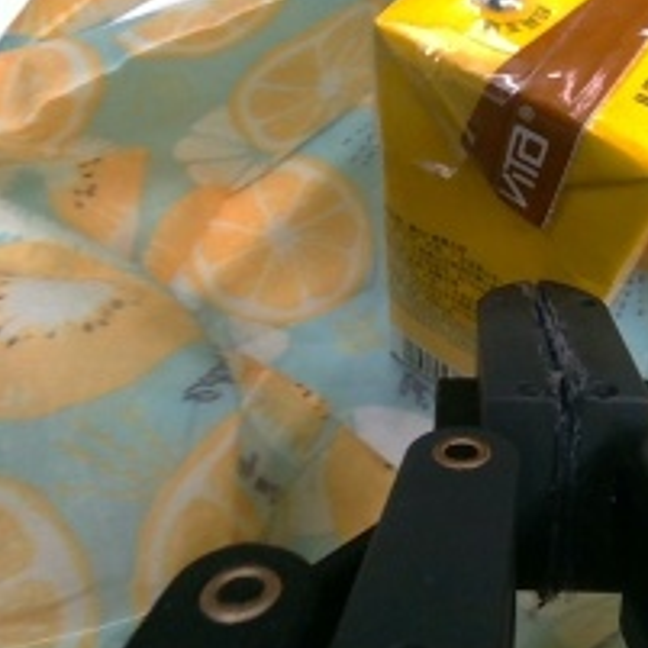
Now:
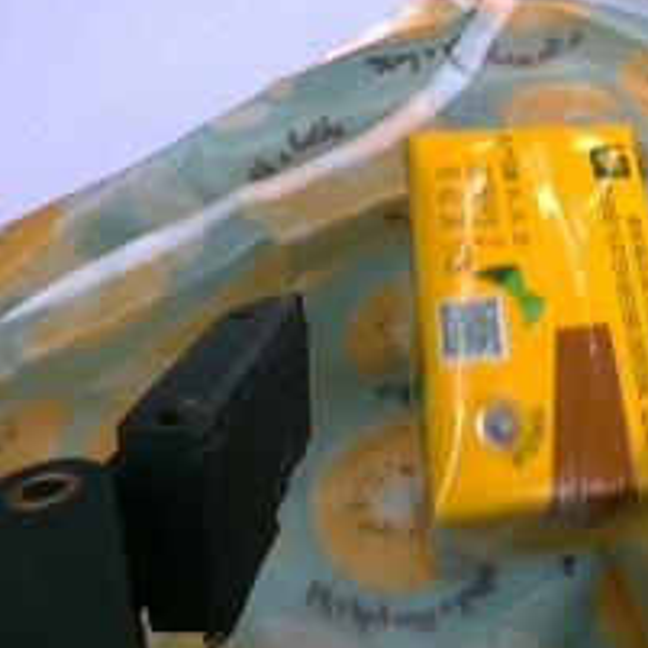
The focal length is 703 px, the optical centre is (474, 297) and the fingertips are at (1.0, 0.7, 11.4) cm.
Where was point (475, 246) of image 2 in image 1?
out of view
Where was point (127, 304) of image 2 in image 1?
[243, 5]
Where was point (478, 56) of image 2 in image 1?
out of view
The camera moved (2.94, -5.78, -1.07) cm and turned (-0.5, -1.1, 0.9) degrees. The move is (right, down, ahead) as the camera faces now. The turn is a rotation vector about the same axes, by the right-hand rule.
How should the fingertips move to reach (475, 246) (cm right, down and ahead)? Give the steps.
Match in image 1: out of view, so can't triangulate
Depth ≈ 10.7 cm
Right of the camera = (x − centre x) × depth / focal length = (475 − 474) × 10.7 / 703 = 0.0 cm
Down from the camera = (y − centre y) × depth / focal length = (246 − 297) × 10.7 / 703 = -0.8 cm
From the fingertips = (right, down, depth) − fingertips = (0.0, -0.8, 10.7) − (1.0, 0.7, 11.4) = (-1.0, -1.5, -0.7) cm
Between the fingers? maybe
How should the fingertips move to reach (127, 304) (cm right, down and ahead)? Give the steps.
Match in image 1: (243, 5)
Lens distortion: small
Corrected for the turn = (243, 5) rotated by (0.5, 1.1, -0.9) degrees = (252, 3)
Disparity in y = 3 − 304 = -301 px
Pixels from centre = 3 − 297 = -294 px
Depth = (focal length × move down − pixels from centre × move ahead) / disparity = (703 × (-5.78) − (-294) × (-1.07)) / (-301) = (-4063.34 − 314.58) / (-301) = -4377.92 / (-301) = 14.5 cm
Right of the camera = (x − centre x) × depth / focal length = (127 − 474) × 14.5 / 703 = -7.2 cm
Down from the camera = (y − centre y) × depth / focal length = (304 − 297) × 14.5 / 703 = 0.1 cm
From the fingertips = (right, down, depth) − fingertips = (-7.2, 0.1, 14.5) − (1.0, 0.7, 11.4) = (-8.2, -0.6, 3.1) cm
Between the fingers? no
